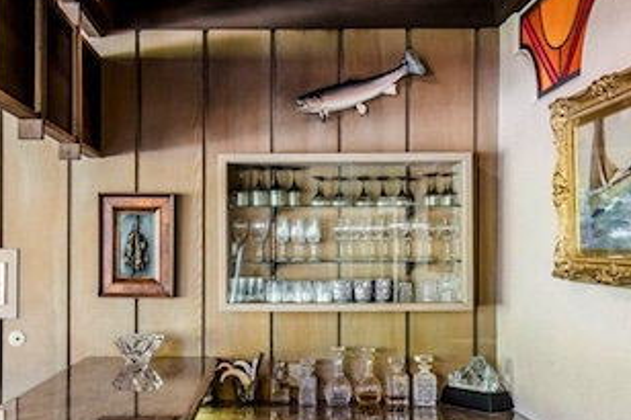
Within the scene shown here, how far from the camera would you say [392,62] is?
3.51m

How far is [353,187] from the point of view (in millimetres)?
3419

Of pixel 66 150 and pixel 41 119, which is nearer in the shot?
pixel 41 119

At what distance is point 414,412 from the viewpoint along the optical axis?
10.4 feet

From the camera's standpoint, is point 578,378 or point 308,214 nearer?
point 578,378

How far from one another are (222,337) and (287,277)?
44 centimetres

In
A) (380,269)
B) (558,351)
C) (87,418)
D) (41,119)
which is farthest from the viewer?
(380,269)

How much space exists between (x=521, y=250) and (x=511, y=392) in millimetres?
691

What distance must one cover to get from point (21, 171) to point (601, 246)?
2.59 metres

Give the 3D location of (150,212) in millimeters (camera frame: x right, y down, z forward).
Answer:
(-827, 12, 3290)

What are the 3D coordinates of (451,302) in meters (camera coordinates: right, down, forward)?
(0.65, 0.45, 3.31)

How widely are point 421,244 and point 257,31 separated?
4.41 feet

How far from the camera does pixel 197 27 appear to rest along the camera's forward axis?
11.0ft

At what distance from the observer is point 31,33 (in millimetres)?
2275

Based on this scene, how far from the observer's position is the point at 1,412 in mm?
1982

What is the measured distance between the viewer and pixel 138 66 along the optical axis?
3.36 m

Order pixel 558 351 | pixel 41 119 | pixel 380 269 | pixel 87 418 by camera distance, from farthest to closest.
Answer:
pixel 380 269
pixel 558 351
pixel 41 119
pixel 87 418

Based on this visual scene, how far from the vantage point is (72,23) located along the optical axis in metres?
2.74

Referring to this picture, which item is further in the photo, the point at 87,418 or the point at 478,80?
the point at 478,80

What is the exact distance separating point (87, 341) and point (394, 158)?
69.1 inches

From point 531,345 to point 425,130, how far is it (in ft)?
3.79

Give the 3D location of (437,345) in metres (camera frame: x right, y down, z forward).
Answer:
(0.60, 0.69, 3.43)

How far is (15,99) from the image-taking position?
208cm
